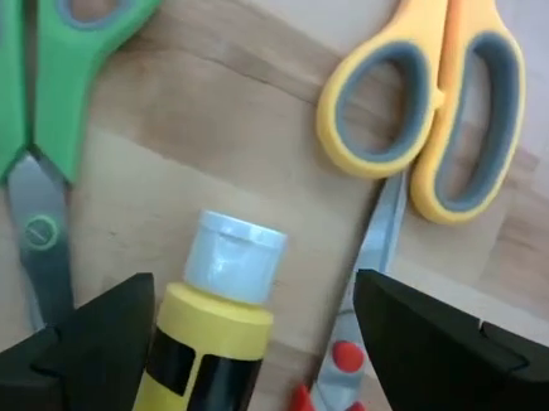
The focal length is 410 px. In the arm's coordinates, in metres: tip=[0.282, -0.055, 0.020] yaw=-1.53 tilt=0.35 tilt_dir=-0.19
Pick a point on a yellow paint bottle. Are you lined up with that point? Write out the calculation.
Yellow paint bottle: pixel (208, 347)
Going straight down, the gripper lands at: (259, 288)
Offset right in the picture: about -0.015 m
Offset up in the picture: about -0.014 m
Picture right, in the arm's axes = (cos(yaw), sin(yaw)) = (cos(-1.53), sin(-1.53)) = (0.041, -0.999)
Picture up, in the arm's axes = (-sin(yaw), cos(yaw)) = (0.999, 0.041)
Move = offset right * picture right + offset up * picture up = -0.015 * (0.041, -0.999) + (-0.014) * (0.999, 0.041) = (-0.015, 0.014) m
Goal = tip + move = (0.282, -0.055) + (-0.015, 0.014) = (0.267, -0.041) m
Length of the move = sqrt((-0.015)^2 + 0.014^2) = 0.021 m
Lined up (within 0.02 m)? 0.021 >= 0.02, so no
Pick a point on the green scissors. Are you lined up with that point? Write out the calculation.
Green scissors: pixel (58, 111)
Going straight down, the gripper lands at: (259, 288)
Offset right in the picture: about -0.059 m
Offset up in the picture: about 0.052 m
Picture right, in the arm's axes = (cos(yaw), sin(yaw)) = (cos(-1.53), sin(-1.53)) = (0.041, -0.999)
Picture up, in the arm's axes = (-sin(yaw), cos(yaw)) = (0.999, 0.041)
Move = offset right * picture right + offset up * picture up = -0.059 * (0.041, -0.999) + 0.052 * (0.999, 0.041) = (0.050, 0.061) m
Goal = tip + move = (0.282, -0.055) + (0.050, 0.061) = (0.332, 0.006) m
Length of the move = sqrt(0.050^2 + 0.061^2) = 0.079 m
Lined up (within 0.02 m)? 0.079 >= 0.02, so no
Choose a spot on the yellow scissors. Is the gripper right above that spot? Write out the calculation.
Yellow scissors: pixel (429, 114)
Going straight down, the gripper lands at: (259, 288)
Offset right in the picture: about 0.059 m
Offset up in the picture: about 0.055 m
Picture right, in the arm's axes = (cos(yaw), sin(yaw)) = (cos(-1.53), sin(-1.53)) = (0.041, -0.999)
Picture up, in the arm's axes = (-sin(yaw), cos(yaw)) = (0.999, 0.041)
Move = offset right * picture right + offset up * picture up = 0.059 * (0.041, -0.999) + 0.055 * (0.999, 0.041) = (0.057, -0.057) m
Goal = tip + move = (0.282, -0.055) + (0.057, -0.057) = (0.339, -0.112) m
Length of the move = sqrt(0.057^2 + (-0.057)^2) = 0.081 m
Lined up (within 0.02 m)? 0.081 >= 0.02, so no
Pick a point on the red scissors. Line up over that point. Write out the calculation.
Red scissors: pixel (322, 404)
Going straight down, the gripper lands at: (259, 288)
Offset right in the picture: about 0.027 m
Offset up in the picture: about -0.046 m
Picture right, in the arm's axes = (cos(yaw), sin(yaw)) = (cos(-1.53), sin(-1.53)) = (0.041, -0.999)
Picture up, in the arm's axes = (-sin(yaw), cos(yaw)) = (0.999, 0.041)
Move = offset right * picture right + offset up * picture up = 0.027 * (0.041, -0.999) + (-0.046) * (0.999, 0.041) = (-0.045, -0.029) m
Goal = tip + move = (0.282, -0.055) + (-0.045, -0.029) = (0.237, -0.084) m
Length of the move = sqrt((-0.045)^2 + (-0.029)^2) = 0.054 m
Already lined up (within 0.02 m)? 0.054 >= 0.02, so no
